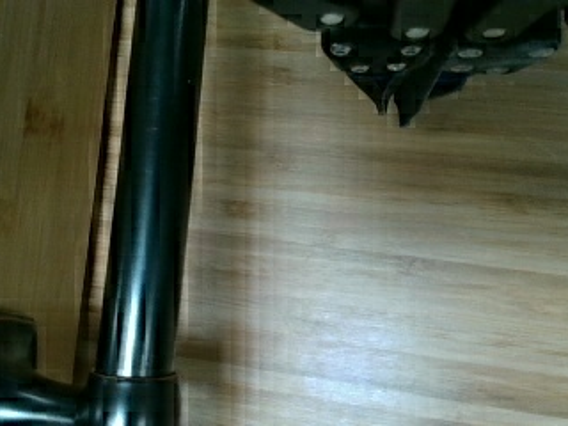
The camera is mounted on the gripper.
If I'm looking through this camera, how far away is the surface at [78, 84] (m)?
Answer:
The surface at [78, 84] sits about 0.212m away.
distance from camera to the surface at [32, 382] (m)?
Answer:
Roughly 0.156m.
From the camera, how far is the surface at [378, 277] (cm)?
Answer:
About 21.2cm.
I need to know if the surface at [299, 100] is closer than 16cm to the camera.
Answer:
no
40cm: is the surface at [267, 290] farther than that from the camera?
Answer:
no
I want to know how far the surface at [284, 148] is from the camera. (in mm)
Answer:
The depth is 225mm.
